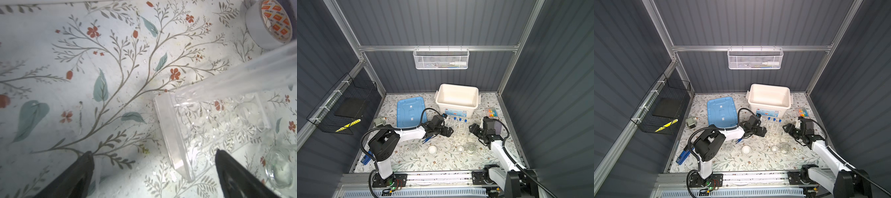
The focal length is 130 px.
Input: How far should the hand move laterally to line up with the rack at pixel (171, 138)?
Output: 2.0 centimeters right
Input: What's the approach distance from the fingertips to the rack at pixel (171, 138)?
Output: 4.2 centimeters
